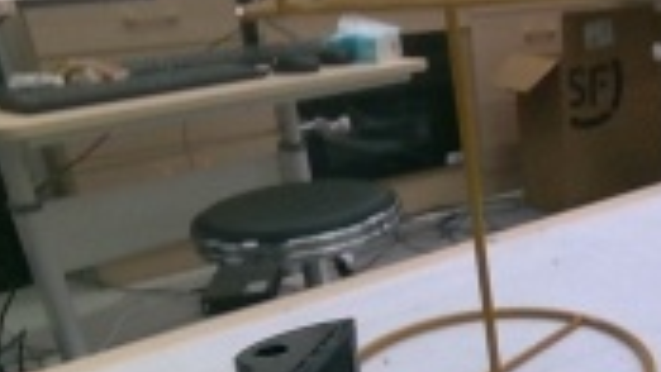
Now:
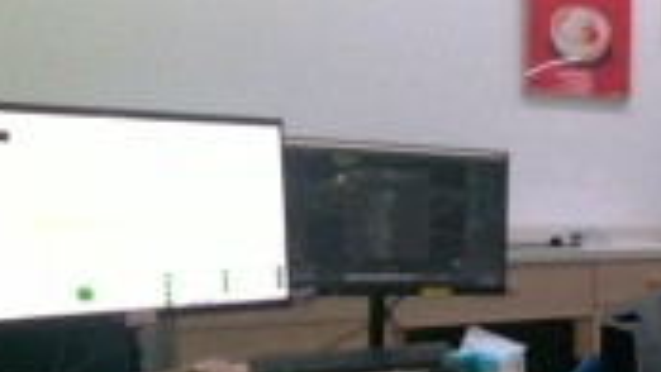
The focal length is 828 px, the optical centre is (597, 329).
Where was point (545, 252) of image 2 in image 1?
out of view
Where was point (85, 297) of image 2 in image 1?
out of view
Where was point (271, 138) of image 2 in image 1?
out of view
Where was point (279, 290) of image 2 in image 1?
out of view
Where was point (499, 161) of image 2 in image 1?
out of view
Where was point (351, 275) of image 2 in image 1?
out of view
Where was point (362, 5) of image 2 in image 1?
out of view
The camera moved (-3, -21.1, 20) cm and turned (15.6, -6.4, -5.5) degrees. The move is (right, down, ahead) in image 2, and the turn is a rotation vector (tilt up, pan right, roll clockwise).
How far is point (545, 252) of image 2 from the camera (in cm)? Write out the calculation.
In image 1: out of view, so can't triangulate
Depth: about 270.5 cm
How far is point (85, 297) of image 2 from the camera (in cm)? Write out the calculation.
In image 1: out of view, so can't triangulate
Depth: about 138.5 cm
